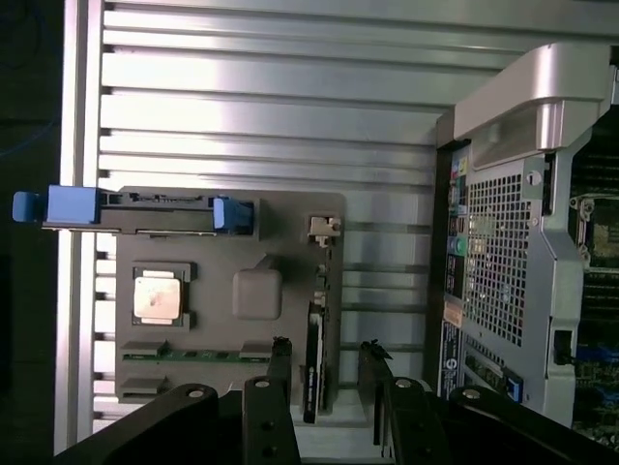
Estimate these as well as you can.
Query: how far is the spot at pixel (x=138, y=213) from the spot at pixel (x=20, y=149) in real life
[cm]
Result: The straight-line distance between the spot at pixel (x=20, y=149) and the spot at pixel (x=138, y=213) is 123.7cm.
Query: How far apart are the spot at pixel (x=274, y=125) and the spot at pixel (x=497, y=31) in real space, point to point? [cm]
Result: The Euclidean distance from the spot at pixel (x=274, y=125) to the spot at pixel (x=497, y=31) measures 23.8cm.
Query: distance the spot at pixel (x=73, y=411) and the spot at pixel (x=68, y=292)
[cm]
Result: The actual distance between the spot at pixel (x=73, y=411) and the spot at pixel (x=68, y=292) is close to 12.0cm.
